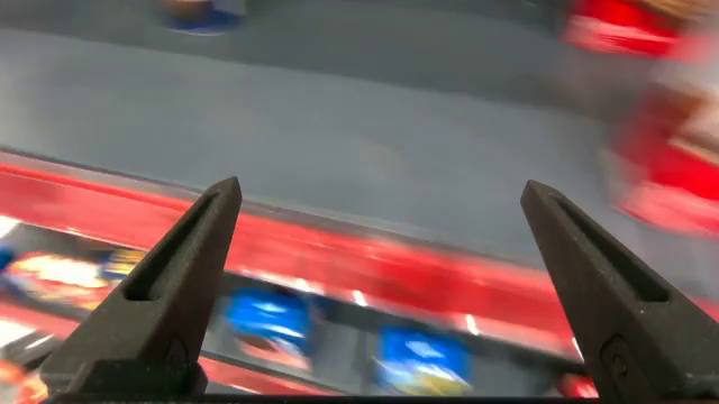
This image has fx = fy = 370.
Check whether the spot at pixel (24, 271) lies at a greater depth than the spot at pixel (334, 144).
Answer:
Yes
Which of the two, the spot at pixel (211, 231) or the spot at pixel (585, 126), is further from the camera?
Answer:
The spot at pixel (585, 126)
Is the gap between the camera and the spot at pixel (138, 322) smaller than 15 centimetres?
Answer:
Yes
Estimate the distance that separates the spot at pixel (24, 271) and the spot at pixel (138, 322). No need to be exact.
Answer:
68 centimetres
What is the distance between the spot at pixel (211, 231) and the spot at pixel (438, 111), measured point to point? No need to be exact.
Answer:
19 centimetres
